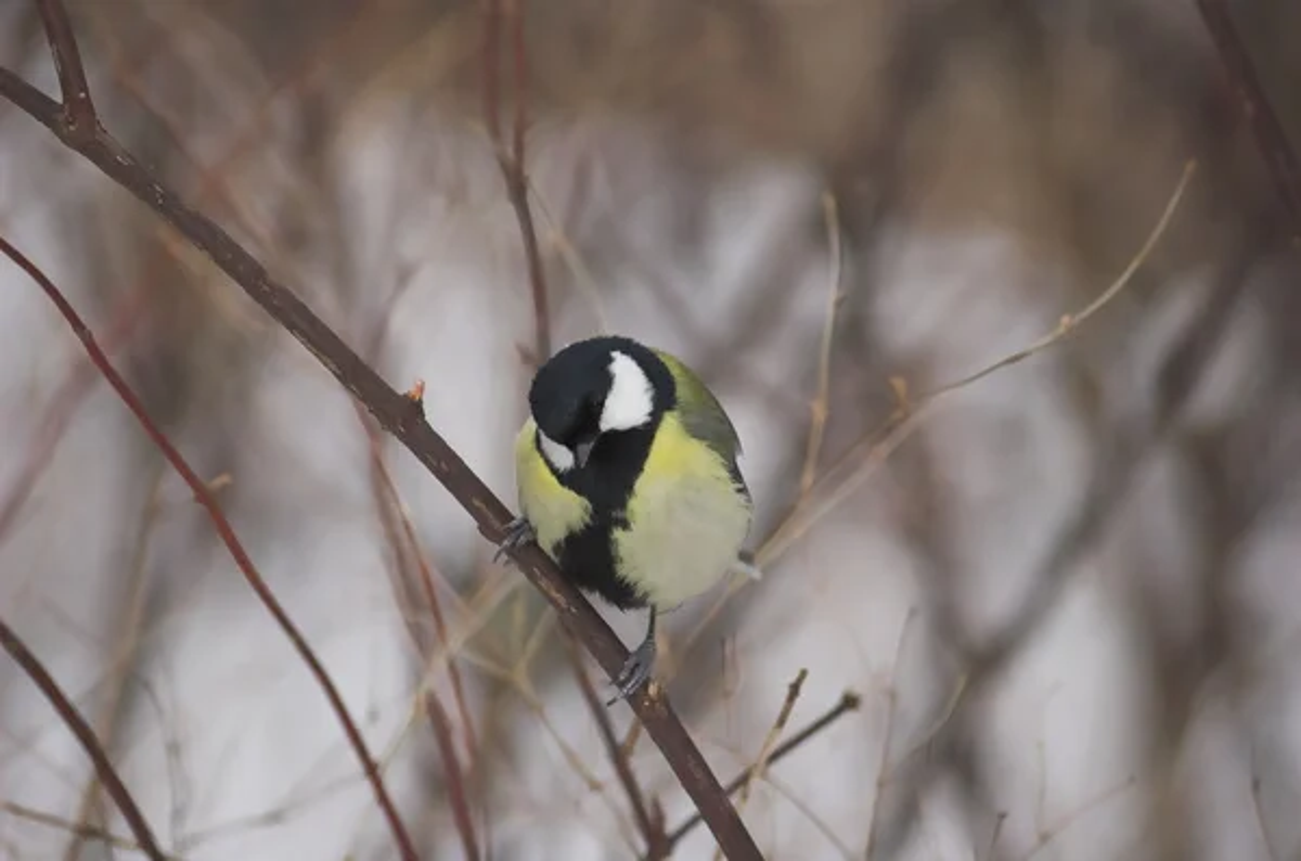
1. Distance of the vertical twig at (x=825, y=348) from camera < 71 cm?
yes
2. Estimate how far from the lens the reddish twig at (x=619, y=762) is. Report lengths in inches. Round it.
approximately 18 in
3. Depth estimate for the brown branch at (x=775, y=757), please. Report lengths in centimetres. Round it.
approximately 47 cm
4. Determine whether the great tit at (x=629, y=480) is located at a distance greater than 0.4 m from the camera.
yes
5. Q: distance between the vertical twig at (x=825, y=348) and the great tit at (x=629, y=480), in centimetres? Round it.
approximately 6 cm
